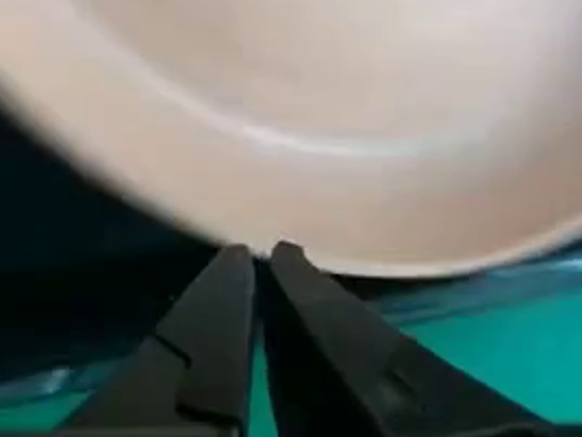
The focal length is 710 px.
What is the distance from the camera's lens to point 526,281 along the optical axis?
176 mm

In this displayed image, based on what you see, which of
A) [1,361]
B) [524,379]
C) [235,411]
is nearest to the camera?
[235,411]

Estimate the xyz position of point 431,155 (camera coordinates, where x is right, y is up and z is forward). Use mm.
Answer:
(32, 15, 167)

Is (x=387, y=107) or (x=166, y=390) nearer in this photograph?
(x=166, y=390)

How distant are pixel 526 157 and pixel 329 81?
0.051 meters

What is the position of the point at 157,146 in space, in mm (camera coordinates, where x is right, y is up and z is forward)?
(-25, 13, 130)

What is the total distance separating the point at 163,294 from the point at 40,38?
0.196 ft

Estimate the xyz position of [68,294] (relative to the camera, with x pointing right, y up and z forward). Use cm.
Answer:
(-4.6, -1.6, 14.2)

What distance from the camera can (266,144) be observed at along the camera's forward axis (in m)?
0.149

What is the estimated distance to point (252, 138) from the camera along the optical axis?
14.8cm

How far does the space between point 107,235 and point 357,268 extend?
5.3 centimetres

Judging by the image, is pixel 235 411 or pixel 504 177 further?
pixel 504 177

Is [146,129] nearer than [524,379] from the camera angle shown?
Yes

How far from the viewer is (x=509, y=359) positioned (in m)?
0.211

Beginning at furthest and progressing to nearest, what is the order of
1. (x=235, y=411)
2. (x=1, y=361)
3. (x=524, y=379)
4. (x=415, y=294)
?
(x=524, y=379) > (x=415, y=294) > (x=1, y=361) > (x=235, y=411)

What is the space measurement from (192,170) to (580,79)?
0.339 feet

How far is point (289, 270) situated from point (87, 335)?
5.9 centimetres

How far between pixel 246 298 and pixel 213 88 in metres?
0.069

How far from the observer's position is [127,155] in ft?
0.408

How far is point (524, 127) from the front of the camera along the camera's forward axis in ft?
0.574

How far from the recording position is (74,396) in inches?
5.21

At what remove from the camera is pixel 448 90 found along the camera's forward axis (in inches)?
6.74

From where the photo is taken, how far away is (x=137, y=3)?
0.133 metres
